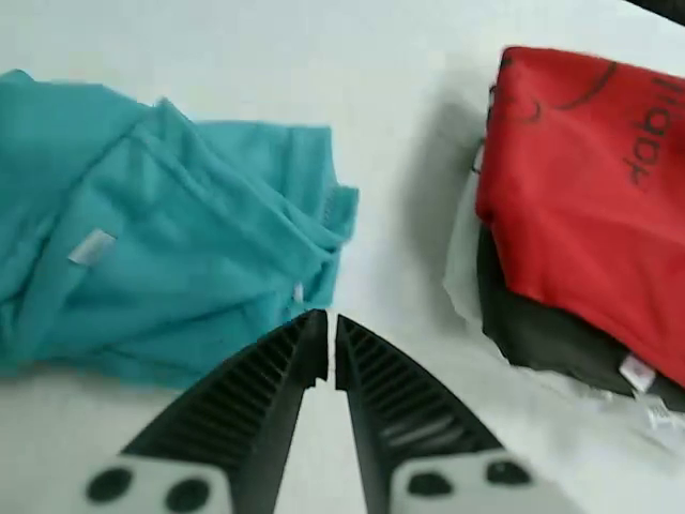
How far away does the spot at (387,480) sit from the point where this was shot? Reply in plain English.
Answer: The spot at (387,480) is at a depth of 7.7 centimetres.
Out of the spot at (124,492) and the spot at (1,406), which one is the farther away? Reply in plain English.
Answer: When the spot at (124,492) and the spot at (1,406) are compared by camera distance, the farther is the spot at (1,406).
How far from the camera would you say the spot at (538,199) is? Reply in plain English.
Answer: The estimated depth of the spot at (538,199) from the camera is 19.7 centimetres.
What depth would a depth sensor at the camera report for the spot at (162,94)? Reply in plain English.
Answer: Measured from the camera, the spot at (162,94) is 25.1 centimetres away.
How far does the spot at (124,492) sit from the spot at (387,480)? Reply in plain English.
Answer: Between the spot at (387,480) and the spot at (124,492), the distance is 3.9 centimetres.
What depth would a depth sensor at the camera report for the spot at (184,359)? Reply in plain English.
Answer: The picture puts the spot at (184,359) at a depth of 19.2 centimetres.
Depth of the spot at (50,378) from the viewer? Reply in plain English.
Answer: The spot at (50,378) sits 19.5 centimetres from the camera.
